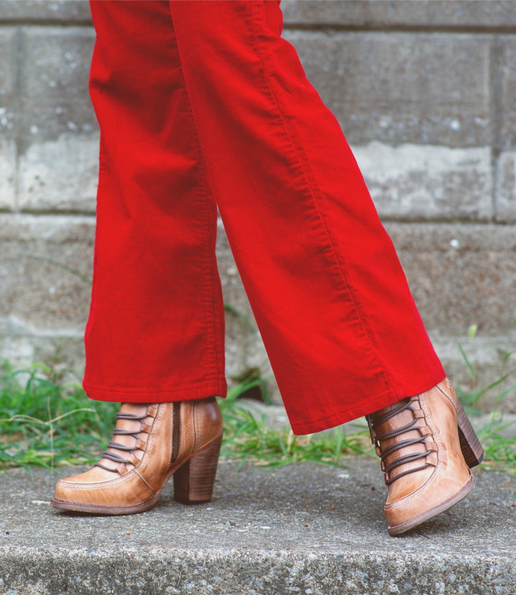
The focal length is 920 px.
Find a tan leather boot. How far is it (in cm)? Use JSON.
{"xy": [151, 460], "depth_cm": 127.1}
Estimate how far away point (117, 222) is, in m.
1.30
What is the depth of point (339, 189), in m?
1.16
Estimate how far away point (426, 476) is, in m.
1.14
